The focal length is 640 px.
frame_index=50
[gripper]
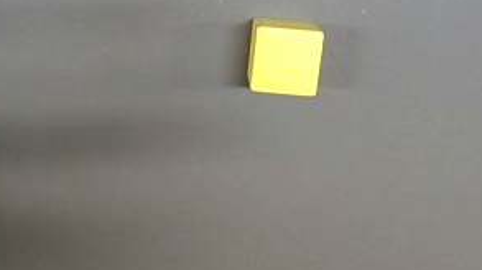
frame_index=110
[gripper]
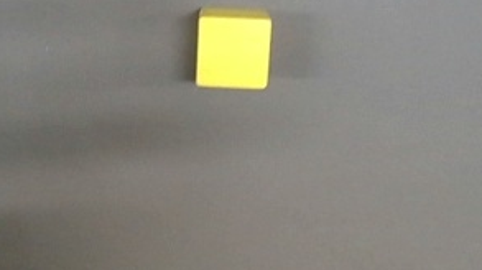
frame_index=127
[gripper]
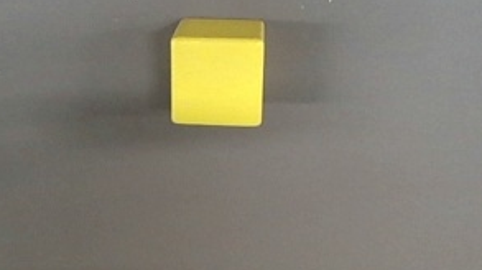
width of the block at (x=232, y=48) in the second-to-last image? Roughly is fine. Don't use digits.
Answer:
five centimetres
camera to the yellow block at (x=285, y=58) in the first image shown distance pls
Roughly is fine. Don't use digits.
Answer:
forty-eight centimetres
